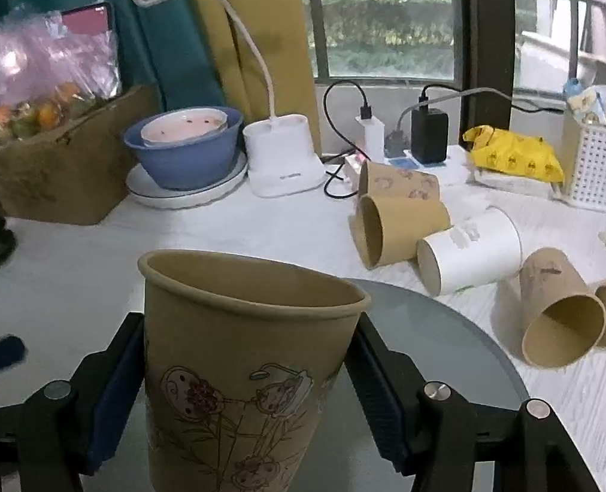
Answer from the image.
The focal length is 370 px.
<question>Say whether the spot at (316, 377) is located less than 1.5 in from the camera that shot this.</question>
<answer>No</answer>
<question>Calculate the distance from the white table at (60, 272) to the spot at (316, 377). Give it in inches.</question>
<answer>15.2</answer>
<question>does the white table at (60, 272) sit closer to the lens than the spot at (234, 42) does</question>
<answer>Yes</answer>
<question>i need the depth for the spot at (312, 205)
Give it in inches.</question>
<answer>17.9</answer>
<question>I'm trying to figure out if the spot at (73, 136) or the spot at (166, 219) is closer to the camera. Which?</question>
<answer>spot at (73, 136)</answer>
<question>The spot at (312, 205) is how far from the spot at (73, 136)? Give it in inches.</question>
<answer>12.1</answer>
